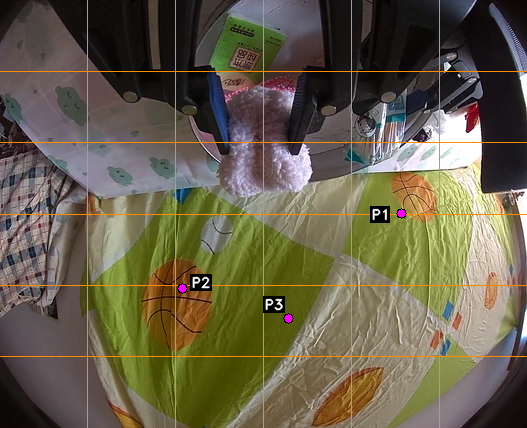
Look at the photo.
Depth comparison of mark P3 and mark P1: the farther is mark P1.
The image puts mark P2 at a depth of 11.9 in.
